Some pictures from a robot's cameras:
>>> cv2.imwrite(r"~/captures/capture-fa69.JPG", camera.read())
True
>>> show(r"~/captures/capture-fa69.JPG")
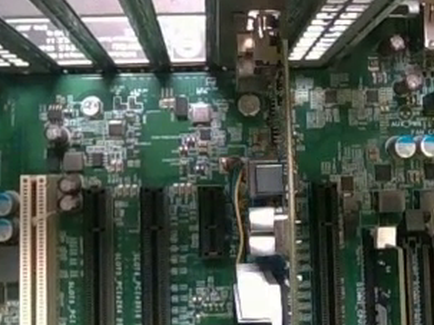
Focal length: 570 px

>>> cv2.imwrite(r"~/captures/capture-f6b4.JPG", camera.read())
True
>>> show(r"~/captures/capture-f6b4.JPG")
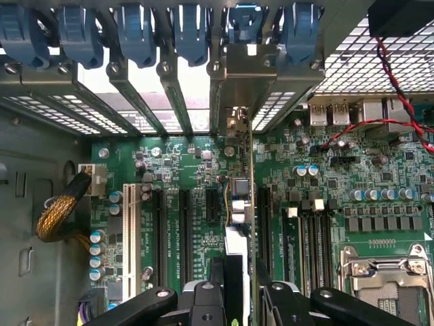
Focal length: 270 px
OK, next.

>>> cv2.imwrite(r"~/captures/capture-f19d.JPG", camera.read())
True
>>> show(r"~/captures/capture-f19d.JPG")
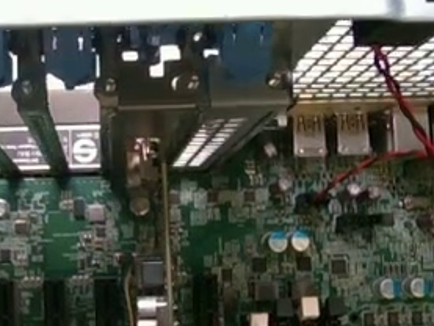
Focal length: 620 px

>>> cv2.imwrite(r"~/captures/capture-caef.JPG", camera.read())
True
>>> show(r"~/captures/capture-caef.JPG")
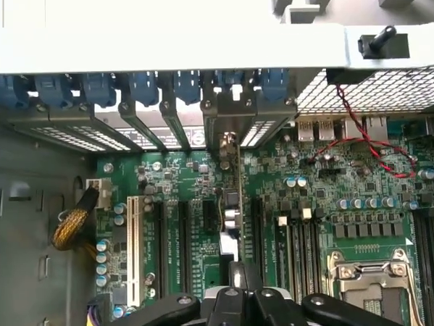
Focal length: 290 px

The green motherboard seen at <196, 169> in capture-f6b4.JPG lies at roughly 215 millimetres from the camera.
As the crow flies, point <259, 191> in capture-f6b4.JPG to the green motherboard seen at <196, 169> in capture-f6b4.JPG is 54 millimetres.
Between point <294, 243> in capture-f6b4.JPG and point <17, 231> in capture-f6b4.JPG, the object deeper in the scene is point <294, 243> in capture-f6b4.JPG.
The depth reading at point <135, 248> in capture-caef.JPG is 230 millimetres.
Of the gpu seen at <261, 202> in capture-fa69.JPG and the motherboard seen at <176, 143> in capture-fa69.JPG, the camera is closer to the gpu.
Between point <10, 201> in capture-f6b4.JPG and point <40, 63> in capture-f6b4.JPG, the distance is 77 millimetres.
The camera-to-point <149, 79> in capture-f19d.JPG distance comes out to 153 millimetres.
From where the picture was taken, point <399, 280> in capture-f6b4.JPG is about 205 millimetres away.
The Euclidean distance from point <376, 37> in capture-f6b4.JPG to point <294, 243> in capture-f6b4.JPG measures 158 millimetres.
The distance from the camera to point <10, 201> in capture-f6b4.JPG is 136 millimetres.
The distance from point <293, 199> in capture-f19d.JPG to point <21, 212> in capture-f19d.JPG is 115 millimetres.
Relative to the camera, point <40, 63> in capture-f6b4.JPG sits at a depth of 103 millimetres.
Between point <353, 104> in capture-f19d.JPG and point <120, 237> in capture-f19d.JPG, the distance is 106 millimetres.
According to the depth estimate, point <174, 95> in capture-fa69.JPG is 211 millimetres from the camera.
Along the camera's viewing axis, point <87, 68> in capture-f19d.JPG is 143 millimetres out.
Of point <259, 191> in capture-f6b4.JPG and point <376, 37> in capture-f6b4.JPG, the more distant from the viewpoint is point <259, 191> in capture-f6b4.JPG.
